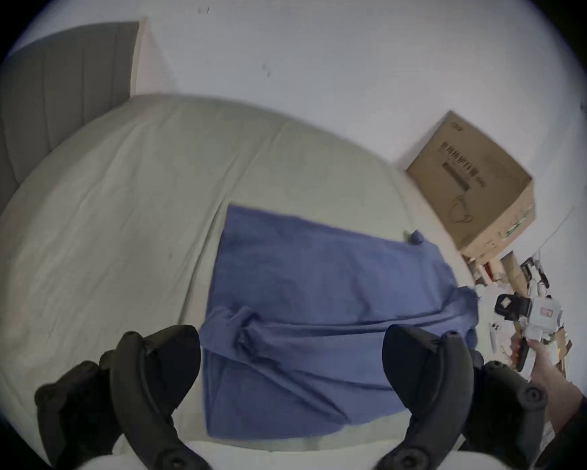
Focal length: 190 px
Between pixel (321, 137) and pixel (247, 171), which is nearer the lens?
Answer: pixel (247, 171)
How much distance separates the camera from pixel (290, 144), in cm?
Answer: 51.8
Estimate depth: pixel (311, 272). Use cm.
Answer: 26.1
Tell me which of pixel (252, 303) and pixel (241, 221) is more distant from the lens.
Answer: pixel (241, 221)
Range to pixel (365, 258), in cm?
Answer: 32.4
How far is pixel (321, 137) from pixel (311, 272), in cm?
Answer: 61.9
